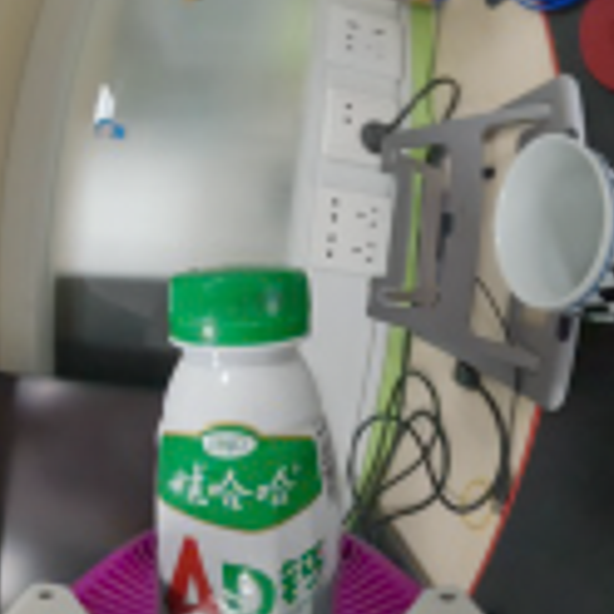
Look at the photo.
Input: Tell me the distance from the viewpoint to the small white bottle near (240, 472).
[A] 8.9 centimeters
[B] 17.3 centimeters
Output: A
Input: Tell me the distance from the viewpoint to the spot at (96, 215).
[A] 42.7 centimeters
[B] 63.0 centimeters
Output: A
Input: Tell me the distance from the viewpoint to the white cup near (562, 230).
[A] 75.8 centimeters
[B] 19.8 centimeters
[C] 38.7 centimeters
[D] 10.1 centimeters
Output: B
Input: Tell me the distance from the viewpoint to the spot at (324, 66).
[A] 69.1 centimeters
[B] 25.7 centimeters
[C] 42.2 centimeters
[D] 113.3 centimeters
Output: C
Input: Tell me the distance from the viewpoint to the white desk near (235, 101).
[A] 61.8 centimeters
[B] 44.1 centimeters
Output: B
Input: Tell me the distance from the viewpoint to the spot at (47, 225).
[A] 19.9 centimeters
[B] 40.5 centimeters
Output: B
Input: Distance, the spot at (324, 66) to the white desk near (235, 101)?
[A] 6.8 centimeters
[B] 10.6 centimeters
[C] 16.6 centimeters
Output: B
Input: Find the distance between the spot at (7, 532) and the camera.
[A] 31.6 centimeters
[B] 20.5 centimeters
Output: A
